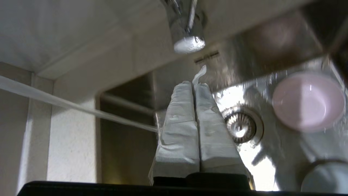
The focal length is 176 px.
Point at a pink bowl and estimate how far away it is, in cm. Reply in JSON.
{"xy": [308, 101], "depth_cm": 38.6}
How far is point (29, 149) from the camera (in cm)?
39.3
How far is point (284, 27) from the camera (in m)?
0.299
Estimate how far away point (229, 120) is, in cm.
45.7
